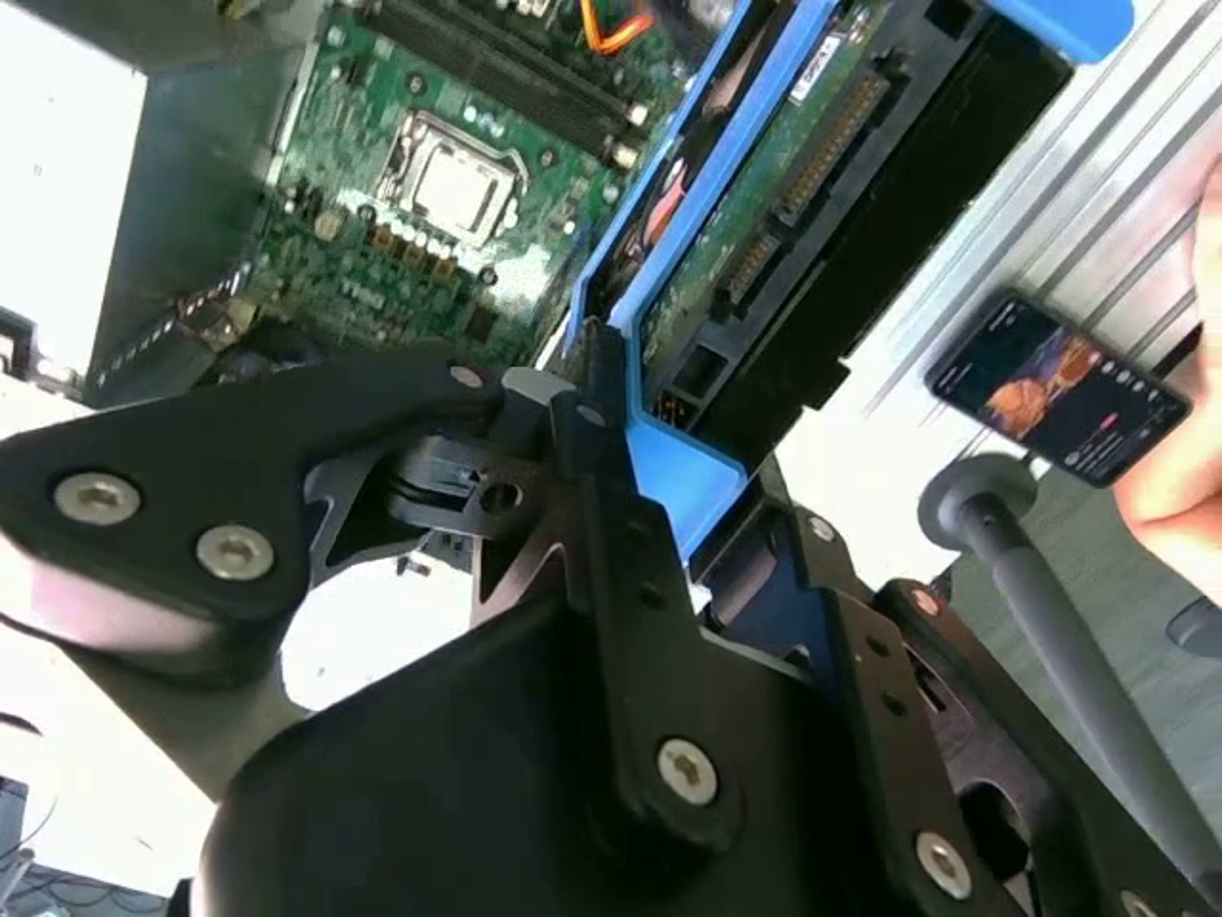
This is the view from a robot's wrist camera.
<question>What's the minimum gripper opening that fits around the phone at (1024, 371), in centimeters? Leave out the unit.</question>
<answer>7.6</answer>
